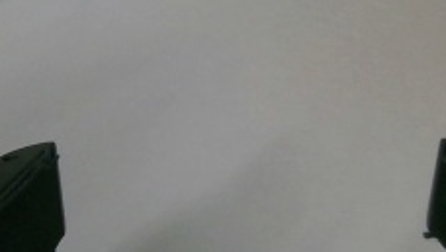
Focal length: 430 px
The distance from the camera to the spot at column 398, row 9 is 230 mm.
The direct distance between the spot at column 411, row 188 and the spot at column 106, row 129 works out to 118 mm.
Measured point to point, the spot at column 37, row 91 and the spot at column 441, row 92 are 175 mm apart.
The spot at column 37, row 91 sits 164 mm from the camera.
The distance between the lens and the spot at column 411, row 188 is 165 mm.
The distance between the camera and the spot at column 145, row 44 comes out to 188 mm.
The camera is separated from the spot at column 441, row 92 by 198 mm.
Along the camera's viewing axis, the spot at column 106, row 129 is 159 mm out.
